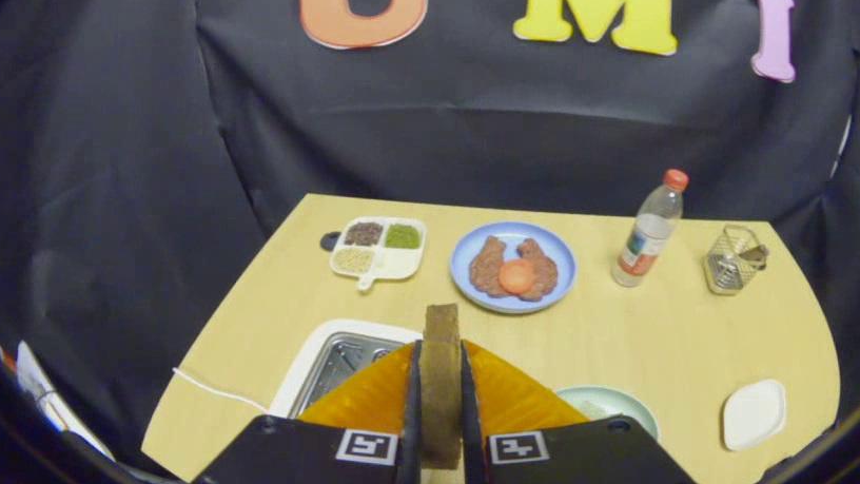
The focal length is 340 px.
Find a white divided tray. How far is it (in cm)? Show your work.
Pixel: (393, 262)
Edge pixels: (331, 253), (422, 253)
Size in the image = 422 − 331 = 91 px
Real size ≈ 15.9 cm
Depth = focal length × real size ÷ size in the image = 340 × 15.9 ÷ 91 = 59.4 cm
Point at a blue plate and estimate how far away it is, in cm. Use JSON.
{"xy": [510, 230], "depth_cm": 61.0}
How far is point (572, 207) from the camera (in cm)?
80.0
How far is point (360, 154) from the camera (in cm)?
76.7
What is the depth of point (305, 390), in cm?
21.7
